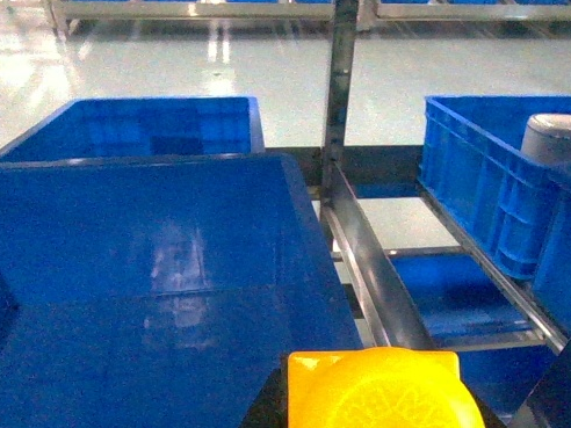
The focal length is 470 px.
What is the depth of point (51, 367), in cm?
47.5
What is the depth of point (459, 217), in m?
0.81
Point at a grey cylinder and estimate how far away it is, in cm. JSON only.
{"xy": [556, 138], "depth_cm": 78.9}
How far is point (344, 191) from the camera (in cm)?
85.0
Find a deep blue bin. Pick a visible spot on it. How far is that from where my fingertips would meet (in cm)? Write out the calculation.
Where the fingertips would meet: pixel (356, 389), depth ≈ 10.0 cm
Deep blue bin: pixel (89, 128), depth ≈ 86.3 cm
Forward = object depth − fingertip depth = 86.3 − 10.0 = 76.3 cm
Right of the fingertips ≈ -42.6 cm
Down from the fingertips ≈ -31.1 cm
Total distance = √(forward² + right² + down²) = √(76.3² + (-42.6)² + (-31.1)²) = 92.8 cm
